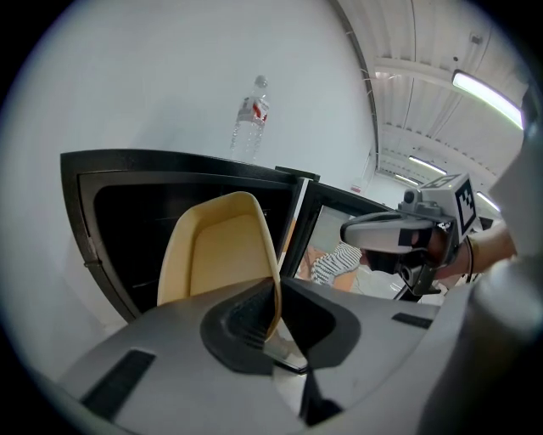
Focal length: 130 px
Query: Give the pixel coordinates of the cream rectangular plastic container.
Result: (221, 246)
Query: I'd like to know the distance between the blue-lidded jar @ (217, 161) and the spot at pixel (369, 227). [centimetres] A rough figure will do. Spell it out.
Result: no blue-lidded jar in view
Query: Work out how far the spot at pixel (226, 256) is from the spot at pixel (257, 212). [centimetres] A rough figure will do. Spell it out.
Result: seven centimetres
